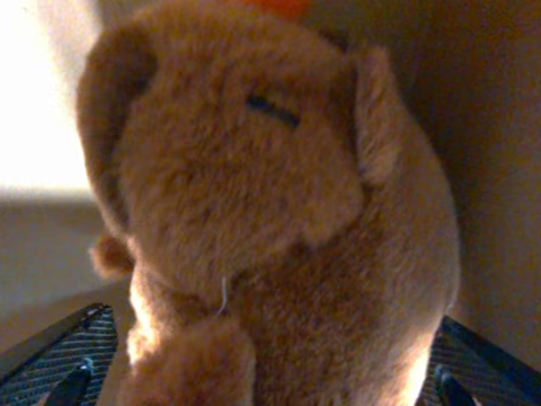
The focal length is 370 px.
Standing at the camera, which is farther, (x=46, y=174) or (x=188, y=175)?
(x=46, y=174)

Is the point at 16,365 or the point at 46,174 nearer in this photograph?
the point at 16,365

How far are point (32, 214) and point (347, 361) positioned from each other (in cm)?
12.0

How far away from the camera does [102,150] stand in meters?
0.074

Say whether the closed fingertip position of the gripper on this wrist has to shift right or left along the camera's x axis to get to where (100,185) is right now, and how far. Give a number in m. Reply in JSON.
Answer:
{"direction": "left", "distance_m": 0.033}

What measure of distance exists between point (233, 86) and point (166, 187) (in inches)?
0.95

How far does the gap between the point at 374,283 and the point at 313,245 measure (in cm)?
1.5

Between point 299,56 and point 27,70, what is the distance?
8.5 centimetres

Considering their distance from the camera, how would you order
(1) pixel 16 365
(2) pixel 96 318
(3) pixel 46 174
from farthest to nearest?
(3) pixel 46 174 → (2) pixel 96 318 → (1) pixel 16 365

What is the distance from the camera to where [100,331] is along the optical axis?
0.294 feet

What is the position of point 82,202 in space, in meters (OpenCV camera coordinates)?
(-0.068, 0.000, 0.129)

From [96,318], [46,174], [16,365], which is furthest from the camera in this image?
[46,174]

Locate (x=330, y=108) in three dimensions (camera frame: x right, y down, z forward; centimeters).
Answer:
(1.2, -2.0, 7.6)

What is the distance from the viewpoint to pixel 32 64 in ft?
0.348

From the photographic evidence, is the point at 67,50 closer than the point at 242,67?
No

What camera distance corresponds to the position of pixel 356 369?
0.074 metres

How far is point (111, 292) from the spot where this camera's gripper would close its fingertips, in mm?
85

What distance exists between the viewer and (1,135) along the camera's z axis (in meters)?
0.115

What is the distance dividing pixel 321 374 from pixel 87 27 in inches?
4.28

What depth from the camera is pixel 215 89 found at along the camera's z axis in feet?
0.235

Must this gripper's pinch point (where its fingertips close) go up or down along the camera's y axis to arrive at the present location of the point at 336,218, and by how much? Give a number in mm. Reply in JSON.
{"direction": "up", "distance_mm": 31}

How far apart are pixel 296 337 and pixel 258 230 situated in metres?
0.022

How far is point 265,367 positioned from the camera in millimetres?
72

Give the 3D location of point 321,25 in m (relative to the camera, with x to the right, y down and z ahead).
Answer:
(0.015, -0.052, 0.107)

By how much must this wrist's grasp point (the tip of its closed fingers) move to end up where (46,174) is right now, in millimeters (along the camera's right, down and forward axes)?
(-74, -44, 28)

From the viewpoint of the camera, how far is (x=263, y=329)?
72mm

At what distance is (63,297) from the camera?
149 mm
